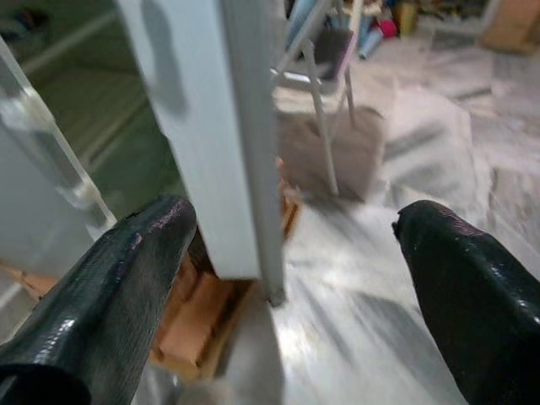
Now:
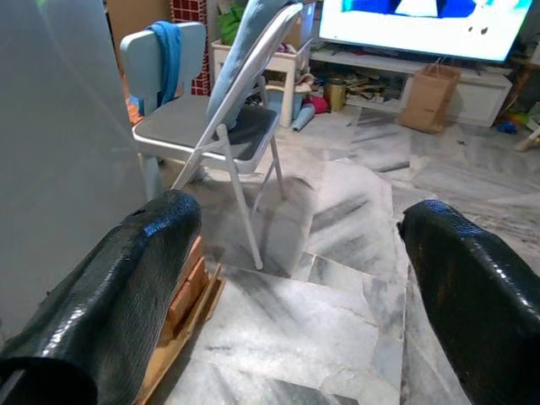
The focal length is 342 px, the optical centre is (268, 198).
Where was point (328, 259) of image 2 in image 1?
[403, 186]
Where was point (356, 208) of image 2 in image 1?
[430, 137]
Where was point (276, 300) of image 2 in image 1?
[352, 223]
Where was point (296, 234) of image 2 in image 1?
[369, 162]
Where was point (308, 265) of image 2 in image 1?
[382, 191]
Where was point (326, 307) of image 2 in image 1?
hidden
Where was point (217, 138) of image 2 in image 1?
[301, 56]
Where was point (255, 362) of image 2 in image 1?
[335, 276]
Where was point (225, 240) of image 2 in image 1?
[299, 168]
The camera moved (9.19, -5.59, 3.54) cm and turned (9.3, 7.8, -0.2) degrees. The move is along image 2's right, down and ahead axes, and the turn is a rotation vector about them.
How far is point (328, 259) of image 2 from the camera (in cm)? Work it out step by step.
In image 1: (403, 186)
Lens distortion: small
Corrected for the turn = (403, 186) rotated by (-9.3, -7.8, 0.2) degrees = (352, 242)
Disparity in x = 352 - 328 = 24 px
Pixels from centre = 352 - 268 = 84 px
Depth = (focal length * move right - pixels from centre * move ahead) / disparity = (342 * 9.19 - 84 * 3.54) / 24 = (3142.98 - 297.36) / 24 = 2845.62 / 24 = 118.6 cm
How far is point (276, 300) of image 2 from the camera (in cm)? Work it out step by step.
In image 1: (352, 223)
Lens distortion: small
Corrected for the turn = (352, 223) rotated by (-9.3, -7.8, 0.2) degrees = (305, 279)
Disparity in x = 305 - 276 = 29 px
Pixels from centre = 305 - 268 = 37 px
Depth = (focal length * move right - pixels from centre * move ahead) / disparity = (342 * 9.19 - 37 * 3.54) / 29 = (3142.98 - 130.98) / 29 = 3012 / 29 = 103.9 cm
